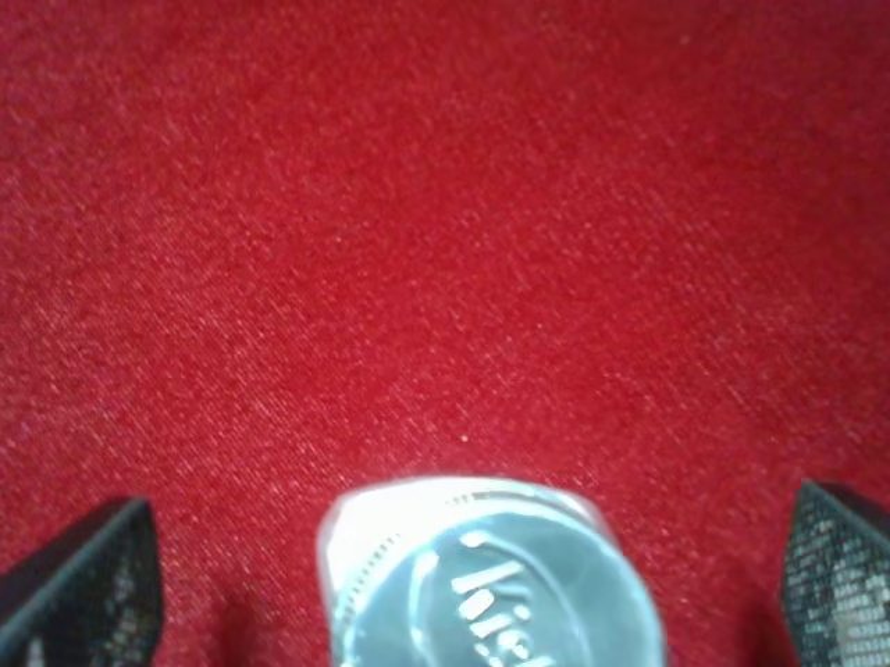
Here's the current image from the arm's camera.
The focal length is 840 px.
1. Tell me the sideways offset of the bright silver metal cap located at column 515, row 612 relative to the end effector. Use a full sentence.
Relative to the jaws, the side-to-side position of the bright silver metal cap located at column 515, row 612 is 0.3cm right.
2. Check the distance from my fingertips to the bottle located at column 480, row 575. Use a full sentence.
The Euclidean distance from the gripper fingertips to the bottle located at column 480, row 575 is 3.8cm.
